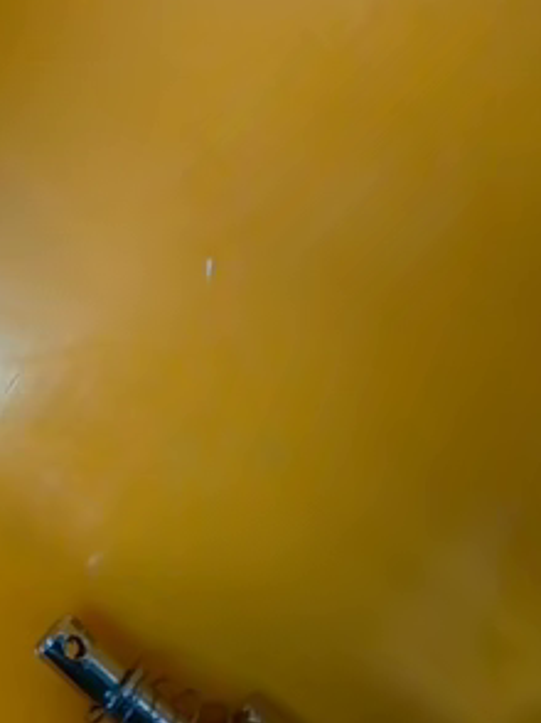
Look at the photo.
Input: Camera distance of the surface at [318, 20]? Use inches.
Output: 3.2
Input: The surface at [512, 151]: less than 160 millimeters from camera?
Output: yes
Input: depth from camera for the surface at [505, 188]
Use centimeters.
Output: 8.5
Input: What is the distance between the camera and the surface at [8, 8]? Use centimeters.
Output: 8.6
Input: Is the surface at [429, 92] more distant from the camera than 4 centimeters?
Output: yes
